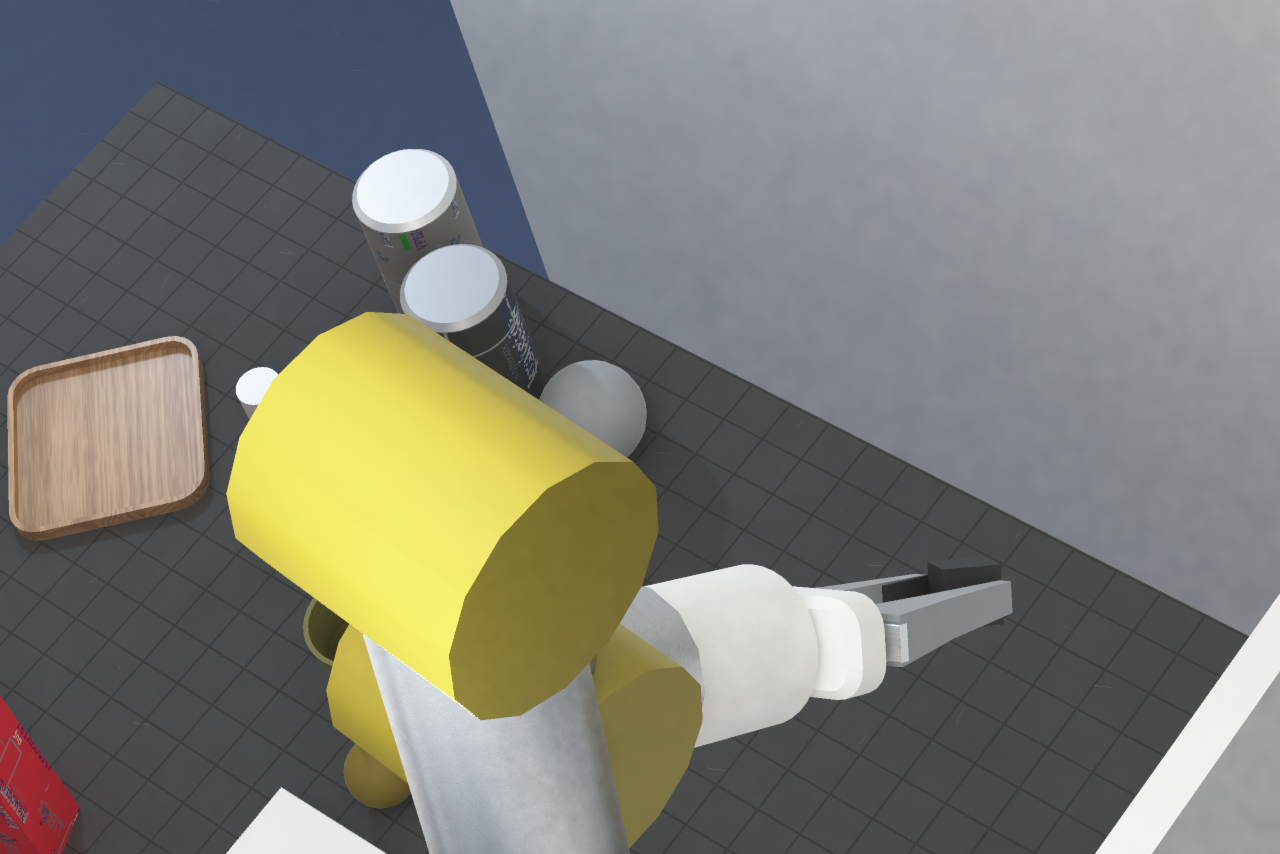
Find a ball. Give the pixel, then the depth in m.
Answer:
[599, 402], 1.868 m

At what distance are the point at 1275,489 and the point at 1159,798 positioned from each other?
0.91m

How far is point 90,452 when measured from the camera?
6.554ft

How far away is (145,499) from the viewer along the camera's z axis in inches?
77.47

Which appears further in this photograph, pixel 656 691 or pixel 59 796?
pixel 59 796

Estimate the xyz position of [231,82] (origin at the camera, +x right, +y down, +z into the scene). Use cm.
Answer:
(-45.1, -38.0, 344.9)

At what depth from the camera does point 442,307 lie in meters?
1.86

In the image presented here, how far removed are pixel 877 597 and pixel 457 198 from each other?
1.812ft

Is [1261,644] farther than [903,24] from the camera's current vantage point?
No

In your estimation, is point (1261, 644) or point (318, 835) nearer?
point (1261, 644)

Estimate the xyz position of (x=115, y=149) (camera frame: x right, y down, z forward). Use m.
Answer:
(-0.361, -0.191, 2.148)

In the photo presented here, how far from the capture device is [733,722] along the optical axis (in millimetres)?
1318

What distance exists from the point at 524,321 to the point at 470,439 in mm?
856

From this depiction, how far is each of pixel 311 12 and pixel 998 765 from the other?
1.94m

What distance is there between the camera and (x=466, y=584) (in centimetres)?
103.3

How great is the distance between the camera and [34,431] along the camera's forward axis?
2.02m

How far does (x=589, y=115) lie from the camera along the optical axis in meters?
2.43

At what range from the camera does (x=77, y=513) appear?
6.469 feet
